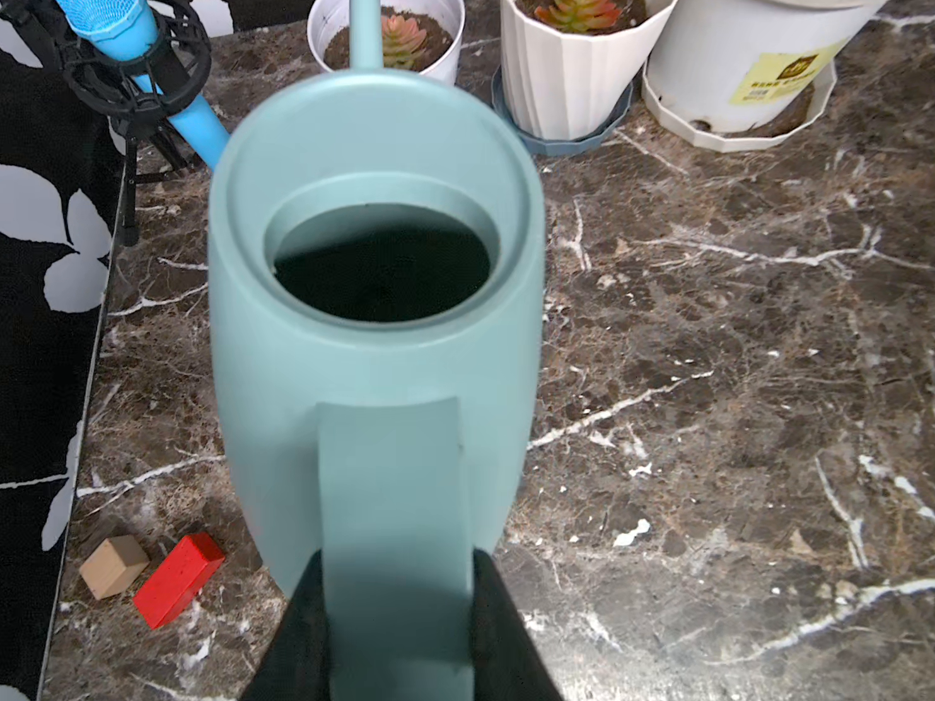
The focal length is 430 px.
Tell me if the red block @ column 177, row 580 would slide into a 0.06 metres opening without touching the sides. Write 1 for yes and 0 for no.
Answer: 1
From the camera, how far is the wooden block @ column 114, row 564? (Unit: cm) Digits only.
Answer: 32.4
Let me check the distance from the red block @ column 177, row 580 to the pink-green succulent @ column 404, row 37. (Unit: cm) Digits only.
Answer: 44.3
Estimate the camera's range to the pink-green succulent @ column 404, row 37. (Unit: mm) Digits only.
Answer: 359
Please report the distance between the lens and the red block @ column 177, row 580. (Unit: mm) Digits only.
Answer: 317
